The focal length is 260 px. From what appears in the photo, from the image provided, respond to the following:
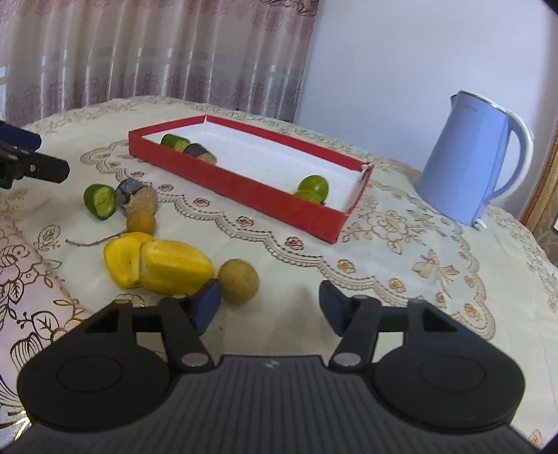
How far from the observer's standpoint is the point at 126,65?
2.514 feet

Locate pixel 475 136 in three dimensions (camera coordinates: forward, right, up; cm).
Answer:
(32.2, 34.7, 14.6)

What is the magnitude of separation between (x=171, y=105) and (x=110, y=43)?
427 mm

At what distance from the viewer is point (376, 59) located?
0.955 m

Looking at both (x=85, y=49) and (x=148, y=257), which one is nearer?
(x=148, y=257)

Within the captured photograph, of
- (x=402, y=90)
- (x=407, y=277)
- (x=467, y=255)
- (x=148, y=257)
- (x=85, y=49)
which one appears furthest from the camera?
(x=402, y=90)

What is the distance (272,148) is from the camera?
0.429 meters

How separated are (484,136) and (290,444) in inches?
19.23

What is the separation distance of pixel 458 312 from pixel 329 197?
21.1 centimetres

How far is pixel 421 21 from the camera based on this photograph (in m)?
0.725

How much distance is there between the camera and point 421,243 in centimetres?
28.3

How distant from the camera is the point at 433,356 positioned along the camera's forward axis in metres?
0.050

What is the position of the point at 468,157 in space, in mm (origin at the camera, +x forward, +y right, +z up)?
(341, 339, 110)

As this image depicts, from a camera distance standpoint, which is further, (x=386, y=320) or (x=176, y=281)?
(x=176, y=281)

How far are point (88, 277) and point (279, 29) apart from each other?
1347 millimetres

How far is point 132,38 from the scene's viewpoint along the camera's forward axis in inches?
27.94

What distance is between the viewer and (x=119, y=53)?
2.247ft

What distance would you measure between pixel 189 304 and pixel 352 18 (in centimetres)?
140.6

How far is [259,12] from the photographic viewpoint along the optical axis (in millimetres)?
930

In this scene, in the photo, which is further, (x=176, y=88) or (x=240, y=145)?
(x=176, y=88)

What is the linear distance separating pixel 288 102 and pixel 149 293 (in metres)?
1.400

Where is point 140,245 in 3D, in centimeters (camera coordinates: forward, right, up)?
(16.0, -8.9, -1.6)

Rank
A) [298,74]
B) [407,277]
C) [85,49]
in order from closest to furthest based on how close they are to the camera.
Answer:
[407,277] < [85,49] < [298,74]
